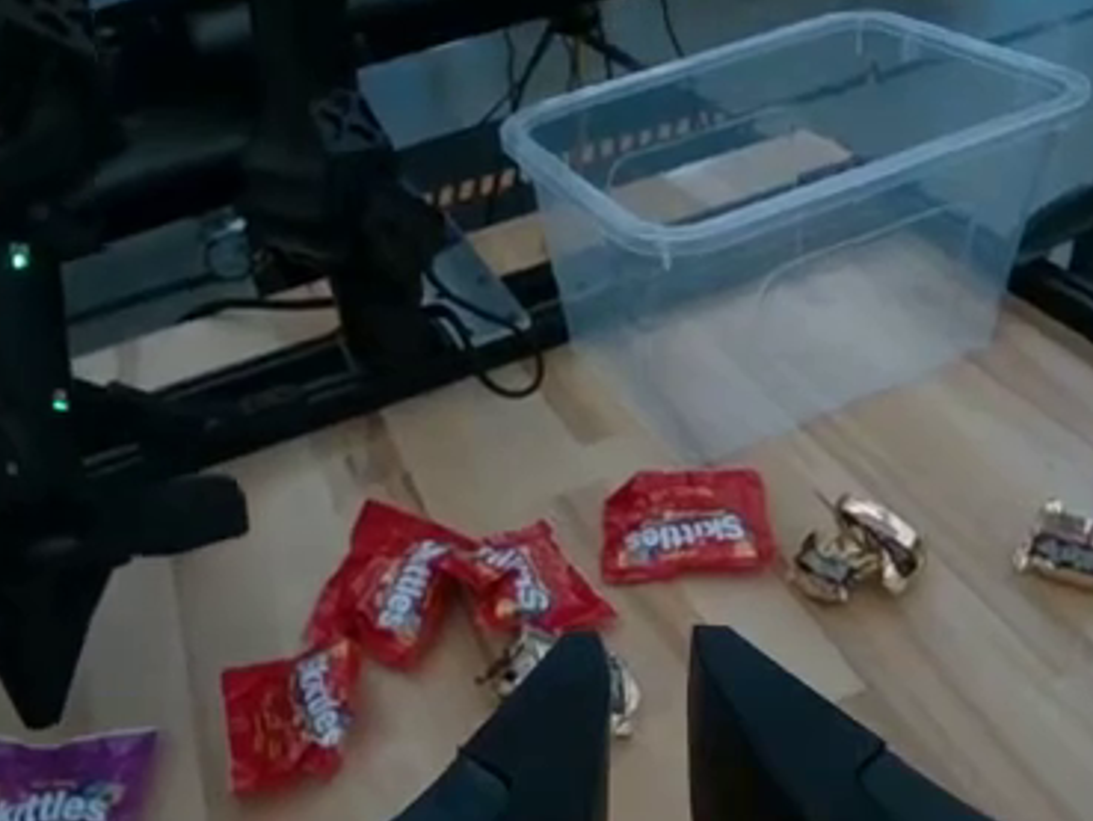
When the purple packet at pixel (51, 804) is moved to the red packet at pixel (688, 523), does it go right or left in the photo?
right
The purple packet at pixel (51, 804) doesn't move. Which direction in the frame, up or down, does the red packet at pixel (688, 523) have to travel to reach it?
down
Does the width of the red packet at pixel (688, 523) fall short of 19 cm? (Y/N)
Y
